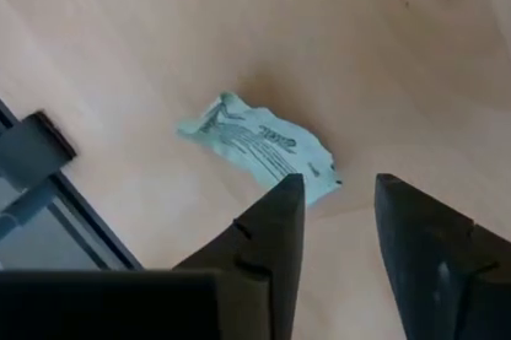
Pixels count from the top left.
Prompt: How far must you still advance to be level with the crumpled packet located at (258, 145)?
Response: 1.1 inches

Prompt: Which way, and how far, should the hand shift sideways to be centered on the crumpled packet located at (258, 145)?
A: 1.0 inches to the left
B: 1.0 inches to the right
Response: A

